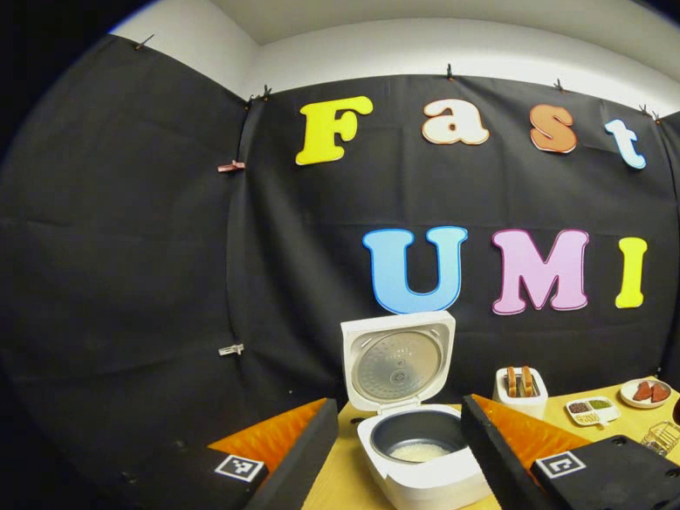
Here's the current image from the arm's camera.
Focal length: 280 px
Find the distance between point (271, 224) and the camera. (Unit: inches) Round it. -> approximately 38 in
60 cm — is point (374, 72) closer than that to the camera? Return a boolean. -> false
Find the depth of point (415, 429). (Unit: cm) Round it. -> approximately 49 cm
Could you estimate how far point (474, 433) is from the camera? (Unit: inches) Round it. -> approximately 4 in
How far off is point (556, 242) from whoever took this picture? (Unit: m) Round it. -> approximately 0.69 m
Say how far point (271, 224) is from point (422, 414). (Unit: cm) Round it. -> approximately 80 cm
